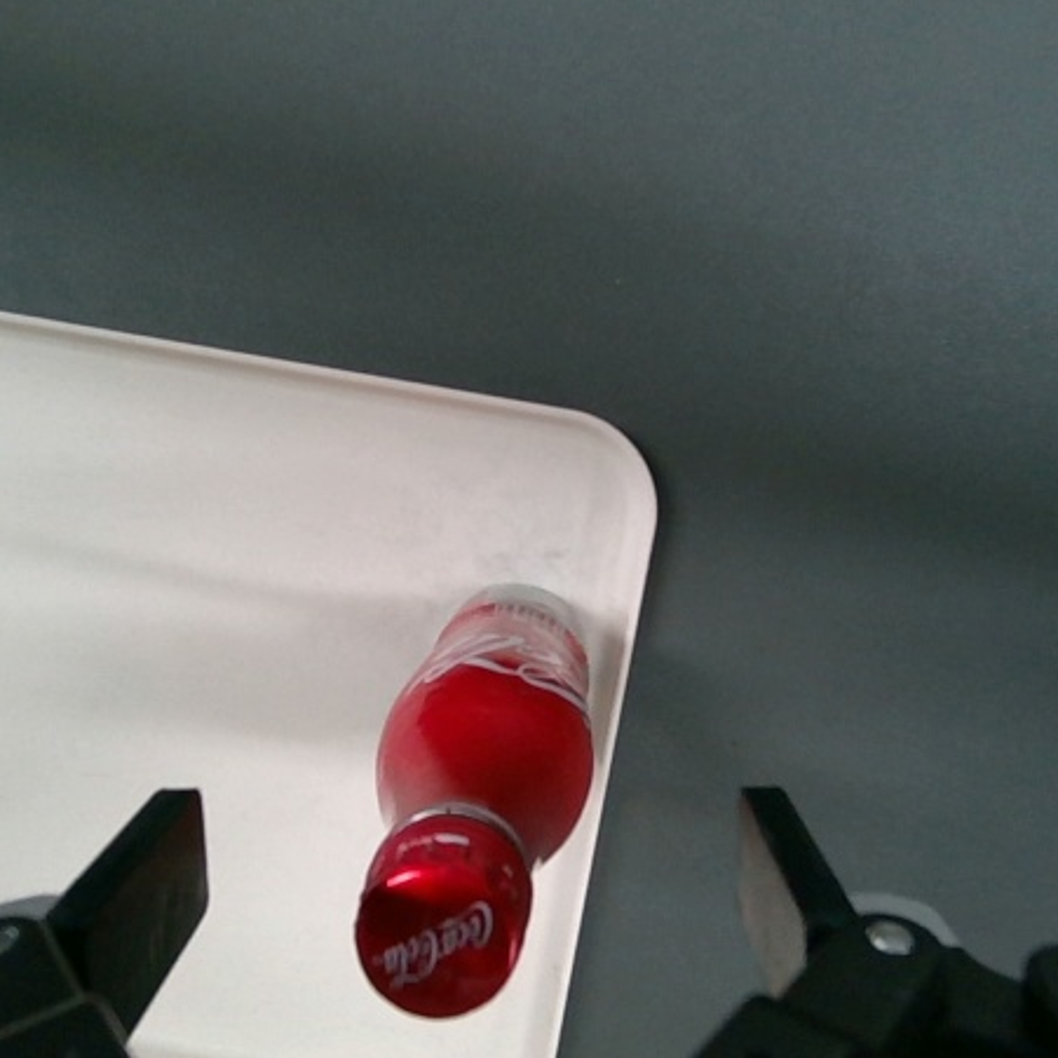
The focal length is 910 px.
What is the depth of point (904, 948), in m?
0.092
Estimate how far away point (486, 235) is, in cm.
31.4
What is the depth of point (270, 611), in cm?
32.5
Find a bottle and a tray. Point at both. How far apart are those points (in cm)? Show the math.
Bottle: at (484, 754), depth: about 18.6 cm
Tray: at (80, 571), depth: about 32.6 cm
Gap across the image: about 15.4 cm
Depth gap = 32.6 - 18.6 = 14.0 cm
Distance = sqrt(gap across the image^2 + depth gap^2) = sqrt(15.4^2 + 14.0^2) = 20.8 cm
